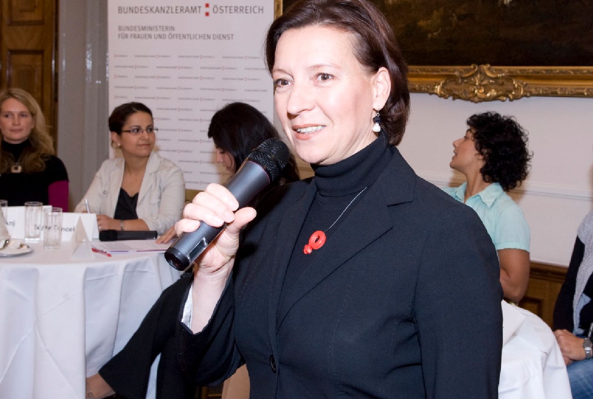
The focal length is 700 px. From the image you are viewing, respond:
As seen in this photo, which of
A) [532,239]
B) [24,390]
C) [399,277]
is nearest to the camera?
[399,277]

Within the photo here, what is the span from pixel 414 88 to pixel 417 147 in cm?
43

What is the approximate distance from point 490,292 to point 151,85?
4623mm

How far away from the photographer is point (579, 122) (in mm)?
4340

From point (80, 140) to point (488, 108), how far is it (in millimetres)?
4228

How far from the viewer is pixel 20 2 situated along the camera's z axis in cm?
713

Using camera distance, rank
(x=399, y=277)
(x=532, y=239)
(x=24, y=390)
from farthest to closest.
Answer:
(x=532, y=239) → (x=24, y=390) → (x=399, y=277)

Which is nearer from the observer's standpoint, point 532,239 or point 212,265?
point 212,265

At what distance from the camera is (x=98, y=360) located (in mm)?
3214

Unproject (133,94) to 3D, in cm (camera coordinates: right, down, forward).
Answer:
(-127, -82, 553)

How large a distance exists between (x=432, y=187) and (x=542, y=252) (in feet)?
11.4

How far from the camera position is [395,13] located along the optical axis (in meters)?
4.95

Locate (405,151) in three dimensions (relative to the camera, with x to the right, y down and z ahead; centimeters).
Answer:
(79, -35, 508)

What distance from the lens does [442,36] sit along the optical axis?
15.6 ft

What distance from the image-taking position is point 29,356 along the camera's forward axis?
308 centimetres

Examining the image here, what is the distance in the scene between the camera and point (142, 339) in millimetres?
3198

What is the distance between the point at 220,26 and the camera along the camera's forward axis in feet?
17.2

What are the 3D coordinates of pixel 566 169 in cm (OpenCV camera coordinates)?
(172, -19, 441)

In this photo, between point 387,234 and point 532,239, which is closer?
point 387,234

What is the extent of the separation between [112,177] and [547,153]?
281 cm

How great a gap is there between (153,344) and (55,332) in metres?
0.42

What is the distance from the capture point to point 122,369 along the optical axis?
3.23 m

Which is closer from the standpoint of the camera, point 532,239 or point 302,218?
point 302,218
